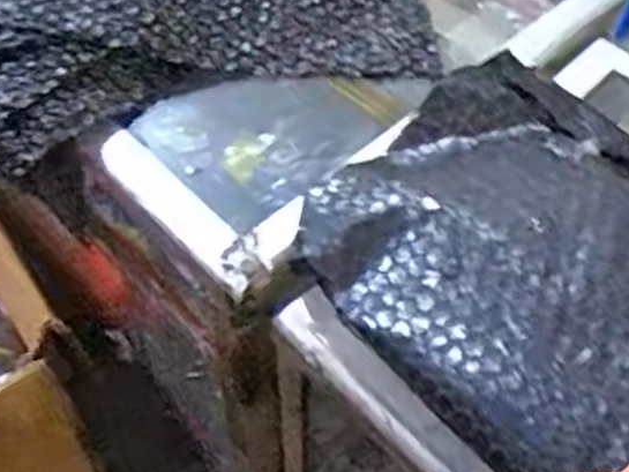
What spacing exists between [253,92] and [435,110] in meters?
0.153

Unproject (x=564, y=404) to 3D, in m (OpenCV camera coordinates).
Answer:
(0.124, 0.081, 0.441)

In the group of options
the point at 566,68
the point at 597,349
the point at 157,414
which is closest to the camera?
the point at 597,349

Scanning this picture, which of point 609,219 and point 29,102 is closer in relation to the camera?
point 609,219

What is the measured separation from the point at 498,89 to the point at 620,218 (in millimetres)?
133

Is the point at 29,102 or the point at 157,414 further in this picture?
the point at 157,414

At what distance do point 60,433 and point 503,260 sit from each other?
0.495m

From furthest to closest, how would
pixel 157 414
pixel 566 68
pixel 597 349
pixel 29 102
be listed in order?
pixel 157 414, pixel 566 68, pixel 29 102, pixel 597 349

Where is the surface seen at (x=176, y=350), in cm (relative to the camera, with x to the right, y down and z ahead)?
(-14.1, 11.2, 89.5)

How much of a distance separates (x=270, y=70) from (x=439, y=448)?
0.305 meters

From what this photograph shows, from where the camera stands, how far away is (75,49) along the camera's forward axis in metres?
0.611

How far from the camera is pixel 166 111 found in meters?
0.638

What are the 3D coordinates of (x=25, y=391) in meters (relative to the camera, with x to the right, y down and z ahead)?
(-0.256, 0.135, 0.786)

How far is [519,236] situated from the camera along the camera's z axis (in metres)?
0.491

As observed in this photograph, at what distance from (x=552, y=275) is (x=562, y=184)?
0.228 ft

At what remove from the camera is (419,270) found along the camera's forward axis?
0.503 meters

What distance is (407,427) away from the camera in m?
0.517

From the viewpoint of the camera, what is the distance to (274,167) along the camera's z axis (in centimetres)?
66.2

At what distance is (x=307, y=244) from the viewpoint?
0.534m

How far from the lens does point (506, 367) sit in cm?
46.2

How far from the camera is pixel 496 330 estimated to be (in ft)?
1.539

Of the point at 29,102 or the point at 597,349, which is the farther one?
the point at 29,102

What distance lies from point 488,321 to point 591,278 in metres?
0.059
